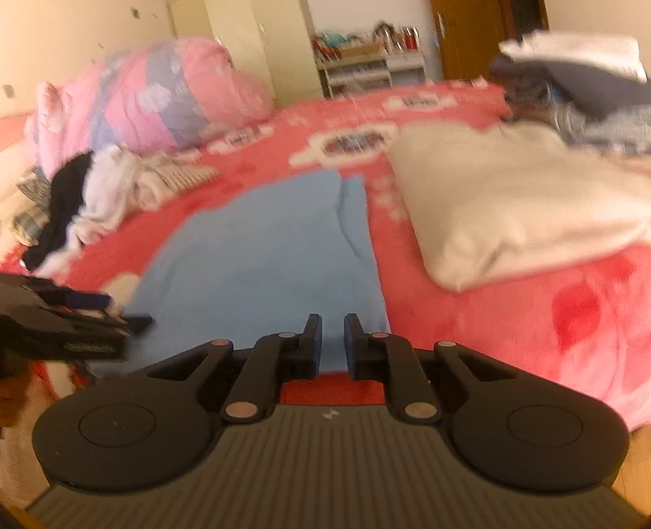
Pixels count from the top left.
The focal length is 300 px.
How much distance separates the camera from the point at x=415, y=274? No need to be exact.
The range from the camera to the point at x=415, y=274 is 0.21 meters.

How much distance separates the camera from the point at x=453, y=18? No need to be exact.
The range from the camera to the point at x=453, y=18 is 1.63 meters.

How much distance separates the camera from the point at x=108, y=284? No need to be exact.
The range from the camera to the point at x=108, y=284 is 0.32 meters.

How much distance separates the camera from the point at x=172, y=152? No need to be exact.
The range from the camera to the point at x=172, y=152 is 0.91 meters.

